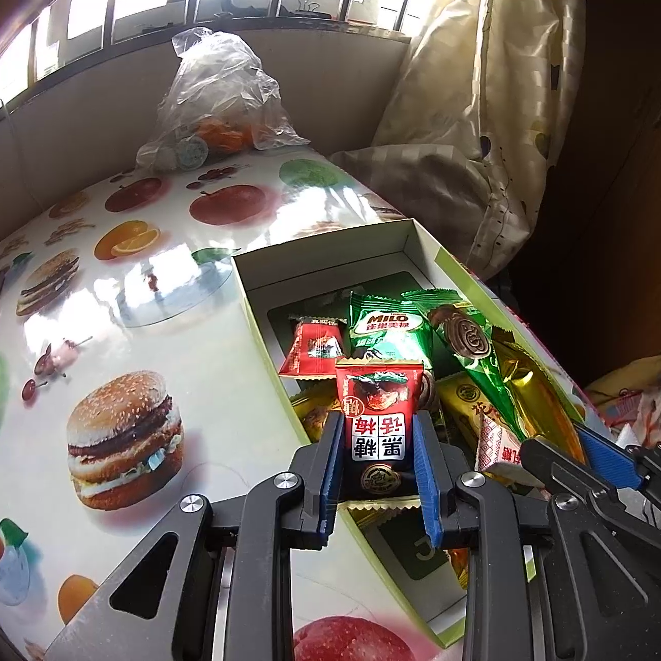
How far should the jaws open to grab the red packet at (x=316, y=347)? The real-world width of the red packet at (x=316, y=347) is close to 2.8 centimetres.
